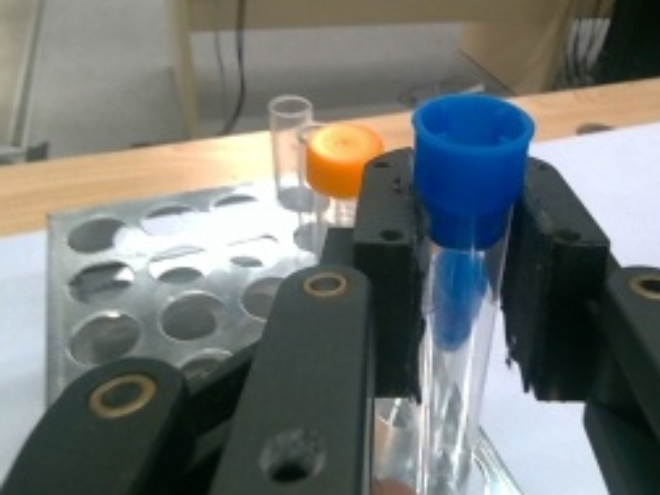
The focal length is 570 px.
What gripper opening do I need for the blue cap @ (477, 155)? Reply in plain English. The width of the blue cap @ (477, 155) is 1.7 cm.
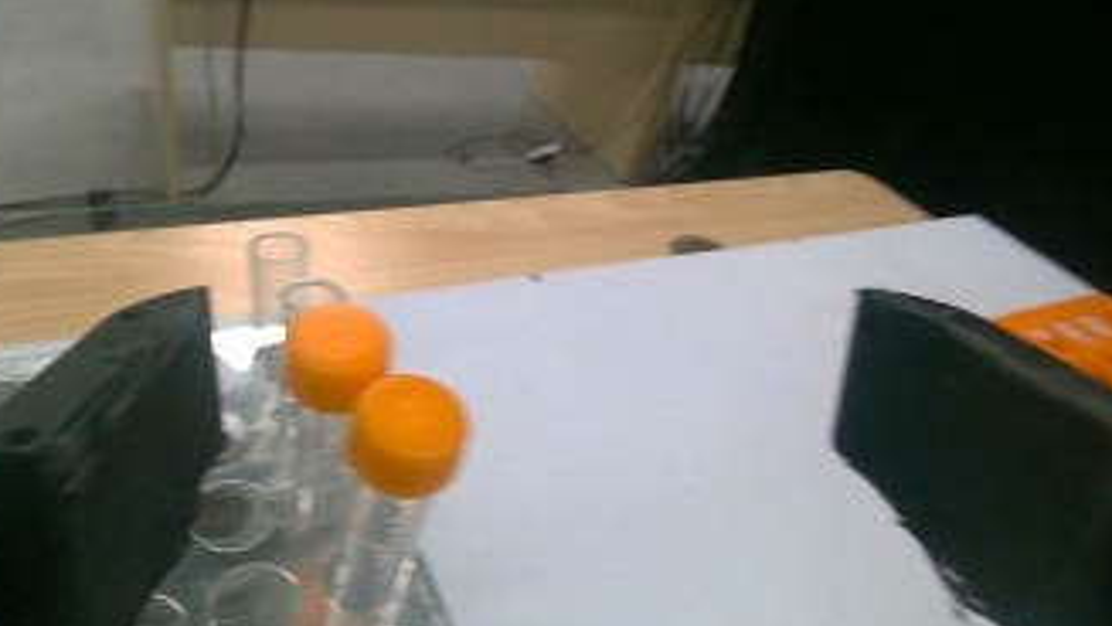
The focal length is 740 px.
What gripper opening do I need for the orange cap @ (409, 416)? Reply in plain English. The width of the orange cap @ (409, 416) is 1.7 cm.
